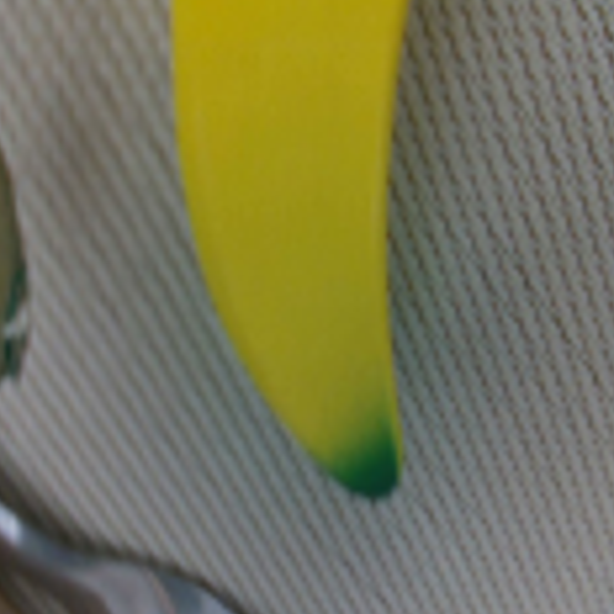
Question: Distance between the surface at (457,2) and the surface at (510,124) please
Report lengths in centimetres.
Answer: 1.4 centimetres.

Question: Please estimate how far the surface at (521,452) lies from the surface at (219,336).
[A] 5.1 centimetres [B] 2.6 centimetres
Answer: A

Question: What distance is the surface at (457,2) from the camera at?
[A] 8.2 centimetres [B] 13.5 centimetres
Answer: A

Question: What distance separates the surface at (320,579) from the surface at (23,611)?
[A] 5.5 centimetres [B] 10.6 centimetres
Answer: A

